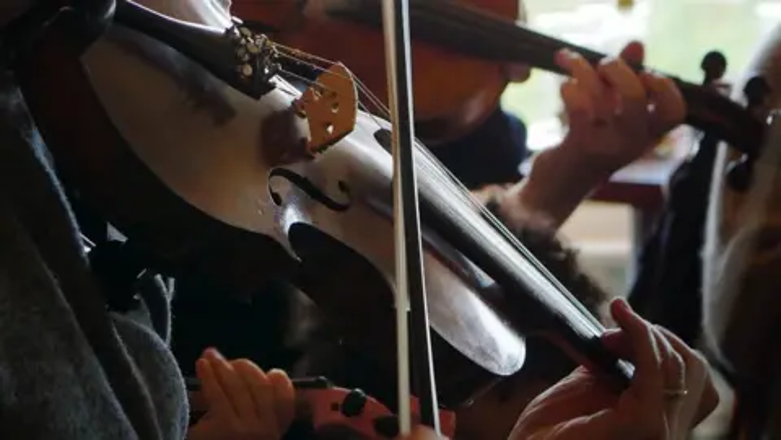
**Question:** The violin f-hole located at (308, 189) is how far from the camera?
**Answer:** 0.84m

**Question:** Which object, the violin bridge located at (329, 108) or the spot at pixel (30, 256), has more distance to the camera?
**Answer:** the violin bridge located at (329, 108)

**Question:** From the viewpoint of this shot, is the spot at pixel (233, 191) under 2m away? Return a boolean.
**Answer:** true

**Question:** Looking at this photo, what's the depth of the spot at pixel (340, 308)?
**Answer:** 0.83m

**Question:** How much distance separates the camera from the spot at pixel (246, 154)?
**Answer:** 0.80m

